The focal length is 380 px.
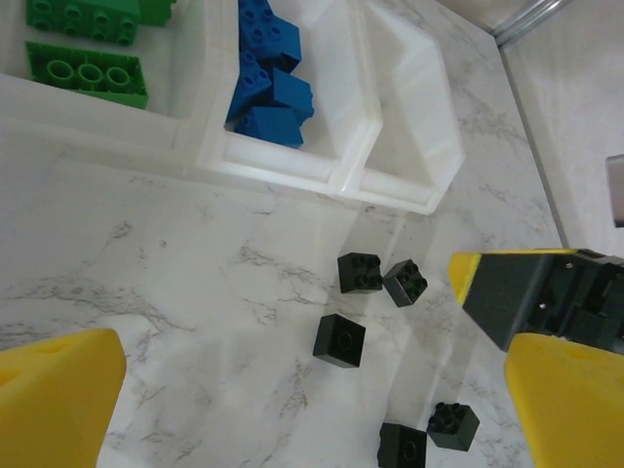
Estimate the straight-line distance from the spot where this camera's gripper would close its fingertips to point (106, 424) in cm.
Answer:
5.3

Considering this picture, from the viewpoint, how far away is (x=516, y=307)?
0.677 ft

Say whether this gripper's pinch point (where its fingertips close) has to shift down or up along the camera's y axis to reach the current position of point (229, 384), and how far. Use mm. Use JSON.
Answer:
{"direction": "down", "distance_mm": 70}

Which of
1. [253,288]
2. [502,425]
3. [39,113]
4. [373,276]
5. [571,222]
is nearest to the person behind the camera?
[39,113]

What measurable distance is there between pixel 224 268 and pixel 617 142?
0.65 metres

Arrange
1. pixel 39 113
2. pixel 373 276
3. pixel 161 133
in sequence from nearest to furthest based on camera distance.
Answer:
pixel 39 113
pixel 161 133
pixel 373 276

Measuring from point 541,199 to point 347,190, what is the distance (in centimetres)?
45.8

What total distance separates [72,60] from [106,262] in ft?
0.42

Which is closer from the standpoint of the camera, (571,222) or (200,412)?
(200,412)

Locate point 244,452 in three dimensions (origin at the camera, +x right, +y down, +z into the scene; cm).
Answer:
(-4.3, 14.1, 24.2)

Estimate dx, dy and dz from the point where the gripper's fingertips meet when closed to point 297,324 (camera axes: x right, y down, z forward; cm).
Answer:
(-1.1, 4.1, 19.8)

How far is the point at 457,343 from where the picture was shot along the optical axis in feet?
1.28

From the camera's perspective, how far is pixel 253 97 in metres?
0.29

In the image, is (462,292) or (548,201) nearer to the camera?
(462,292)

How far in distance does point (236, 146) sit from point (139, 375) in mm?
155

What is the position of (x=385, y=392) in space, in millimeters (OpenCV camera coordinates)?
(63, 135, 320)

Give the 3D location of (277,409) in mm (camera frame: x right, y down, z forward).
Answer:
(-23, 122, 263)

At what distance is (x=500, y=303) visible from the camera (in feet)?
0.70

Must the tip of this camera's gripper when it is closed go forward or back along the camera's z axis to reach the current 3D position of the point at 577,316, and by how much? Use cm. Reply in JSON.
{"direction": "forward", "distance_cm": 9.9}

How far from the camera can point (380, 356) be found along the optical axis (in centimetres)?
32.9

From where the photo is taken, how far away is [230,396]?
24.8cm

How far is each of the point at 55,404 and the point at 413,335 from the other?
328 millimetres

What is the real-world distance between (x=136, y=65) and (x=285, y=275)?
182 millimetres

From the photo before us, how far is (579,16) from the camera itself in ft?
2.13

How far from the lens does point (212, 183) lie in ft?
0.95

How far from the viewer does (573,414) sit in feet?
0.24

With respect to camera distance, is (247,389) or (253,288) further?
(253,288)
